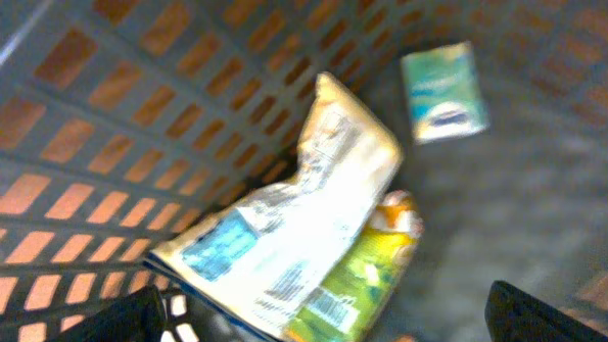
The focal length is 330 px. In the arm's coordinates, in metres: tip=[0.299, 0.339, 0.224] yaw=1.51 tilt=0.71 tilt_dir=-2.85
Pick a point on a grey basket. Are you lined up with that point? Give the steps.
Grey basket: pixel (157, 87)
Going straight down, the gripper lands at: (387, 273)
Error right in the picture: about -0.101 m
Error up in the picture: about 0.098 m
Picture right, in the arm's axes = (cos(yaw), sin(yaw)) = (cos(1.51), sin(1.51)) = (0.061, 0.998)
Picture up, in the arm's axes = (-sin(yaw), cos(yaw)) = (-0.998, 0.061)
Move = error right * picture right + error up * picture up = -0.101 * (0.061, 0.998) + 0.098 * (-0.998, 0.061) = (-0.104, -0.095) m
Goal = tip + move = (0.299, 0.339) + (-0.104, -0.095) = (0.195, 0.244) m
Distance to move = sqrt((-0.104)^2 + (-0.095)^2) = 0.141 m
Lined up (within 0.02 m)? 0.141 >= 0.02, so no
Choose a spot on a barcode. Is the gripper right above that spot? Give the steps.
Barcode: pixel (332, 307)
Going straight down, the gripper lands at: (387, 273)
Error right in the picture: about -0.039 m
Error up in the picture: about -0.024 m
Picture right, in the arm's axes = (cos(yaw), sin(yaw)) = (cos(1.51), sin(1.51)) = (0.061, 0.998)
Picture up, in the arm's axes = (-sin(yaw), cos(yaw)) = (-0.998, 0.061)
Move = error right * picture right + error up * picture up = -0.039 * (0.061, 0.998) + (-0.024) * (-0.998, 0.061) = (0.022, -0.040) m
Goal = tip + move = (0.299, 0.339) + (0.022, -0.040) = (0.321, 0.299) m
Distance to move = sqrt(0.022^2 + (-0.040)^2) = 0.046 m
Lined up (within 0.02 m)? 0.046 >= 0.02, so no
